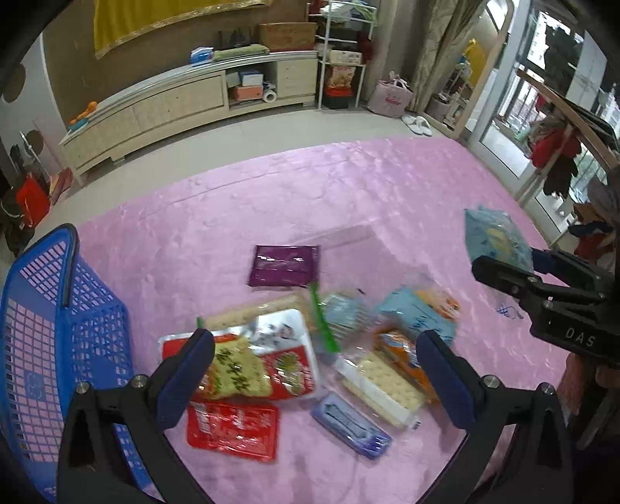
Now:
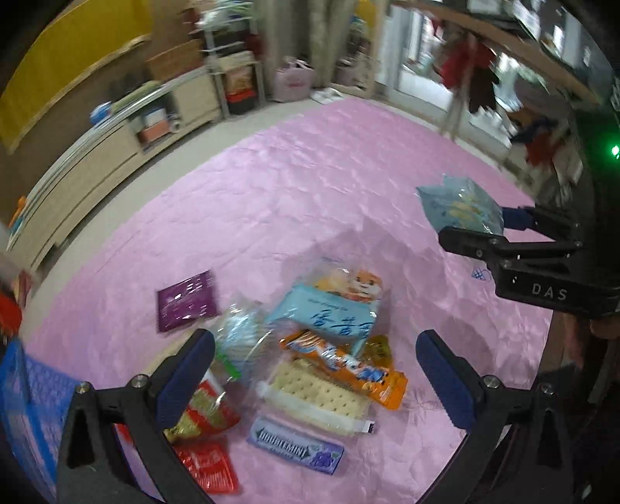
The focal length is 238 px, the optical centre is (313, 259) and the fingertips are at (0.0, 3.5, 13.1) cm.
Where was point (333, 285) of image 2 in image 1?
[431, 300]
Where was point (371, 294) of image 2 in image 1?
[455, 316]
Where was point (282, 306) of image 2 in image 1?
[388, 302]
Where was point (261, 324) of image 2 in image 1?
[362, 310]
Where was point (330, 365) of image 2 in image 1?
[412, 362]
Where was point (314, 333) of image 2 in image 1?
[402, 333]
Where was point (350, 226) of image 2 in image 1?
[441, 257]
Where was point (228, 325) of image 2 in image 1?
[332, 301]
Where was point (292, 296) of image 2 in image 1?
[398, 296]
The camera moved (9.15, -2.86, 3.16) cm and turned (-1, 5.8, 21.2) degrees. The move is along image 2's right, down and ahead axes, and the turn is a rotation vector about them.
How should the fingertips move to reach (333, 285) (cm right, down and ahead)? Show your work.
Same point in image 1: (431, 300)
Lens distortion: too large to triangulate
Depth by eye ≈ 21.7 cm
Right of the camera = (x − centre x) × depth ÷ focal length = (333 − 313) × 21.7 ÷ 238 = 1.8 cm
Down from the camera = (y − centre y) × depth ÷ focal length = (285 − 259) × 21.7 ÷ 238 = 2.4 cm
From the fingertips = (right, down, depth) − fingertips = (1.8, 2.4, 21.7) − (0.0, 3.5, 13.1) = (1.8, -1.1, 8.6) cm
Between the fingers? no
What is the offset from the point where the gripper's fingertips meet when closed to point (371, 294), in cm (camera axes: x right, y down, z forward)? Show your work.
Same point in image 1: (455, 316)
Lens distortion: too large to triangulate
Depth by eye ≈ 21.4 cm
Right of the camera ≈ 5.4 cm
Down from the camera ≈ 3.3 cm
From the fingertips = (right, down, depth) − fingertips = (5.4, 3.3, 21.4) − (0.0, 3.5, 13.1) = (5.4, -0.2, 8.3) cm
Between the fingers? no
